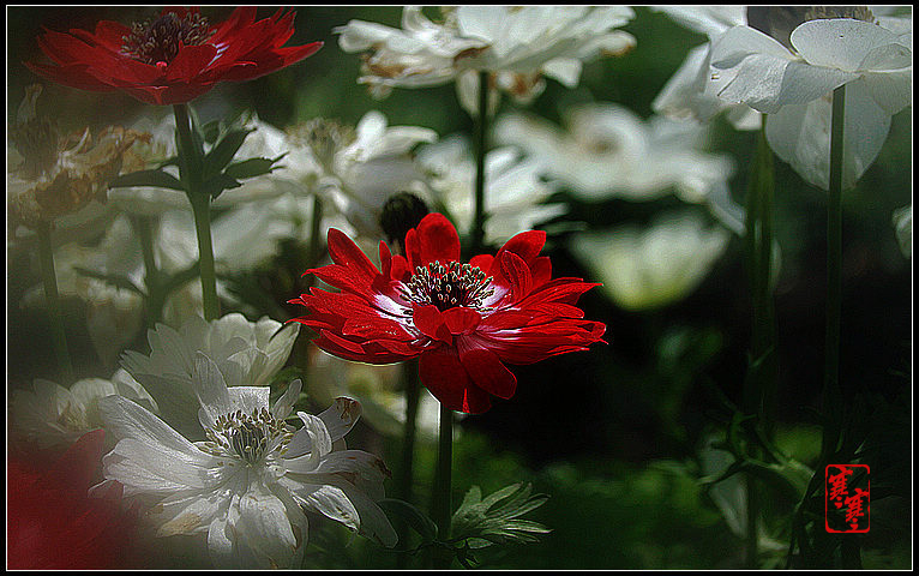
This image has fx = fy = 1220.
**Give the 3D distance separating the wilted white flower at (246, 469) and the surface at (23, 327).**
82 mm

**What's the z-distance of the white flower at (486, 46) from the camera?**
341 mm

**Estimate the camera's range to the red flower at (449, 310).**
264 mm

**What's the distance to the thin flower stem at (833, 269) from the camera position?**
301 mm

